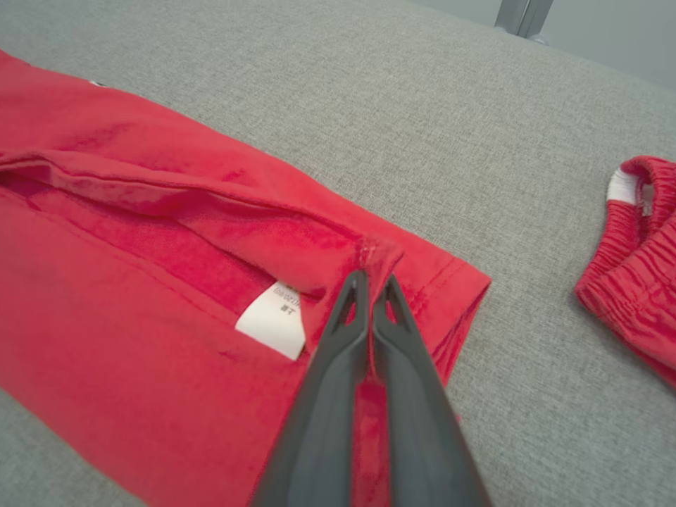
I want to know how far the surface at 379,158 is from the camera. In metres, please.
0.184 metres or so.
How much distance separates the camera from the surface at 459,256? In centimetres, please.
Around 15.4 centimetres.
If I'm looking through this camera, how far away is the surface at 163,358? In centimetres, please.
Roughly 13.2 centimetres.
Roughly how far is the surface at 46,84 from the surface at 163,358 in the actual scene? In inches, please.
About 7.2 inches.
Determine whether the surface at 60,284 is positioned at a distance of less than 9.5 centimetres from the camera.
No.
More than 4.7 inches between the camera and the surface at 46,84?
Yes.
